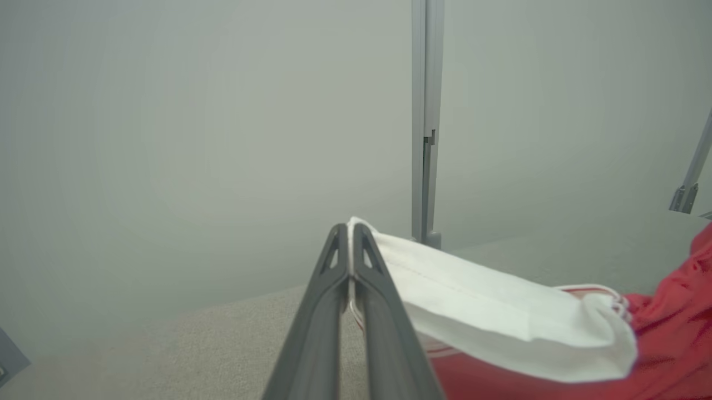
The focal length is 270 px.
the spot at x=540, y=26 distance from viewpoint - 0.60 m.
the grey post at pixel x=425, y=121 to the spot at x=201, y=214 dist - 0.53 m.
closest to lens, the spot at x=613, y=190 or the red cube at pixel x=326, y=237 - Red cube not found.
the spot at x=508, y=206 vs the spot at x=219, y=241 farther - The spot at x=508, y=206.
